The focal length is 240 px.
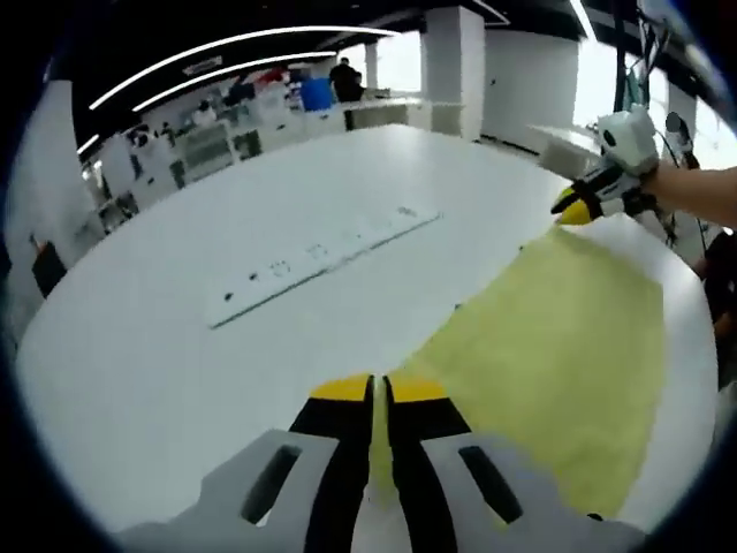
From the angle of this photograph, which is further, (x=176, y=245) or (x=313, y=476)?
(x=176, y=245)

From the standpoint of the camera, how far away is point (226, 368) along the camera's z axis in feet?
0.705

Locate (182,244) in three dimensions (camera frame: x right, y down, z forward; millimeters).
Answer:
(-386, -55, 366)

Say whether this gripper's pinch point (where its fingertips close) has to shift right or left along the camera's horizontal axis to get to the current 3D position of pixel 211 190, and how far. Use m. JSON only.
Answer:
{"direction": "left", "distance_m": 0.507}

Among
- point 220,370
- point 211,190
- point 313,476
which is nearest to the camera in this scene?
point 313,476

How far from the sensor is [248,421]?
177 millimetres

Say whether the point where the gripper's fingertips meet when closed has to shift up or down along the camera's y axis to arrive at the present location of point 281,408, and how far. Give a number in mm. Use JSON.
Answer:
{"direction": "down", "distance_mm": 80}

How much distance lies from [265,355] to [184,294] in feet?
0.578

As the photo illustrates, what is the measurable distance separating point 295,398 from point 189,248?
36.2cm

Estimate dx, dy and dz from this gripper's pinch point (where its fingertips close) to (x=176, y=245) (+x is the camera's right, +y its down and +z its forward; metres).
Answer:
(-0.395, -0.103, 0.235)

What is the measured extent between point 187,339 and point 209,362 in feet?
0.168

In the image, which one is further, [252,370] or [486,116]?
[486,116]

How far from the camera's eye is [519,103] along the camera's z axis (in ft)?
9.940

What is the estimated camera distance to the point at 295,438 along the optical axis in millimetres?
60

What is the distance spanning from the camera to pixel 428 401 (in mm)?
89

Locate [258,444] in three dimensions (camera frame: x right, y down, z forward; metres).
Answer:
(-0.037, 0.053, 0.055)

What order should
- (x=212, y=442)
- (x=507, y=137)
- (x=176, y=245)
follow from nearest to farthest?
(x=212, y=442)
(x=176, y=245)
(x=507, y=137)

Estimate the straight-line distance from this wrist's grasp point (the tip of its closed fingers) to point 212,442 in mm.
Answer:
187

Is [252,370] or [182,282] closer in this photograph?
[252,370]

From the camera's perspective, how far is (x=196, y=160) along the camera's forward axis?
1.503 metres

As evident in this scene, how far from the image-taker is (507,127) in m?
3.433

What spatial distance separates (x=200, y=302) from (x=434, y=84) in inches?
176.36

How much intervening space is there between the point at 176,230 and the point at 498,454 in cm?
61.1

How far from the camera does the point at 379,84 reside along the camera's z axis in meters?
4.373

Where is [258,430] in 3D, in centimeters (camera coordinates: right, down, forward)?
(-11.1, 14.6, 17.2)

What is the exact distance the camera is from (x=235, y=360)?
0.742 ft

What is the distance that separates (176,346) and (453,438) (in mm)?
310
